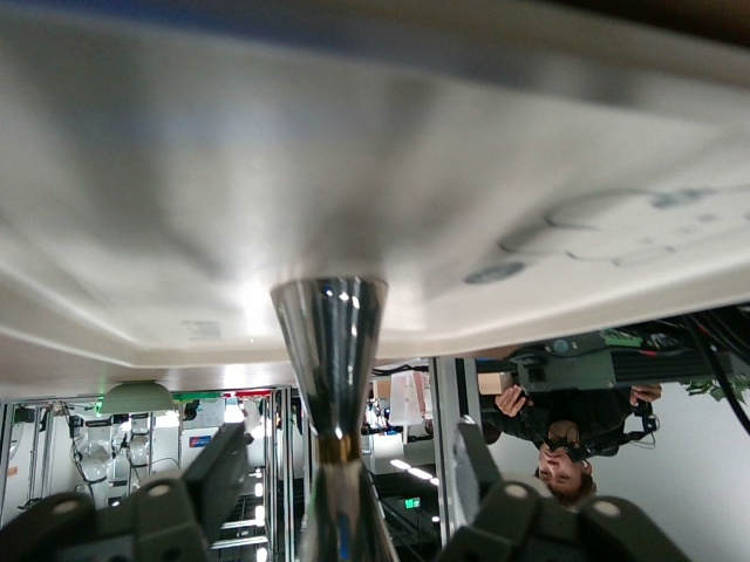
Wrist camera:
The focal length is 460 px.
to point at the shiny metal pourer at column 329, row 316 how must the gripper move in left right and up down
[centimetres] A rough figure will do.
1 centimetre to the left, 5 centimetres up
